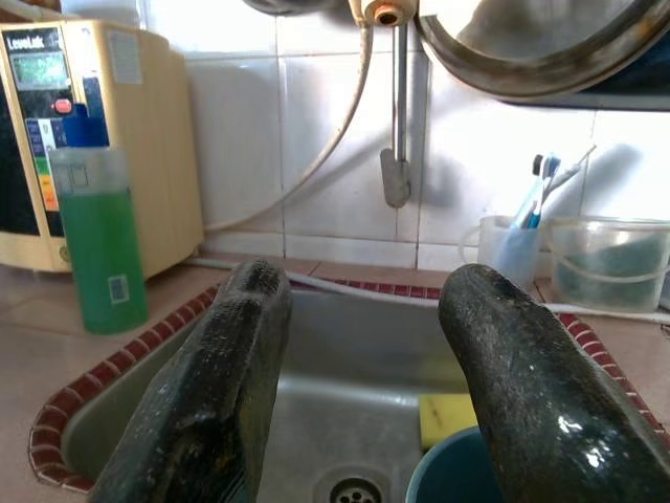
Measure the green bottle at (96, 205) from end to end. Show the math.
Real span ≈ 20.5 cm
Opposite edges: (76, 109), (122, 330)
Span in the image = √((122 − 76)² + (330 − 109)²) = 226 px
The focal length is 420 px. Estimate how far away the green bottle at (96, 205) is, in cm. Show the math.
Distance from the camera = focal length × real span ÷ span in the image = 420 × 20.5 ÷ 226 = 38.1 cm
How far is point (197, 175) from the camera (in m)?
0.617
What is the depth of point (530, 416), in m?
0.061
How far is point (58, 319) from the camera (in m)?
0.430
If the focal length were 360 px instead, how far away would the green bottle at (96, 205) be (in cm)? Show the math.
Distance from the camera = focal length × real span ÷ span in the image = 360 × 20.5 ÷ 226 = 32.7 cm
